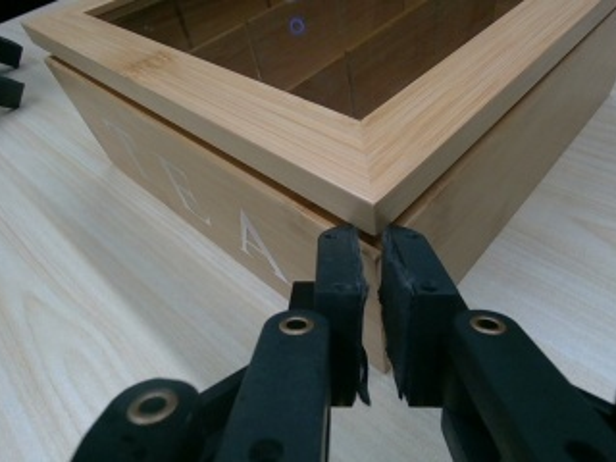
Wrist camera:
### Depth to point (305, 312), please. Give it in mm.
72 mm

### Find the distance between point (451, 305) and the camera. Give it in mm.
71 mm

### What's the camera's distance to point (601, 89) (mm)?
224 mm

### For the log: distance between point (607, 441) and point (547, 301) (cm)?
14.2 cm

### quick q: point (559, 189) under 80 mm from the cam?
no

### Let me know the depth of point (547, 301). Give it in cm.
16.9 cm

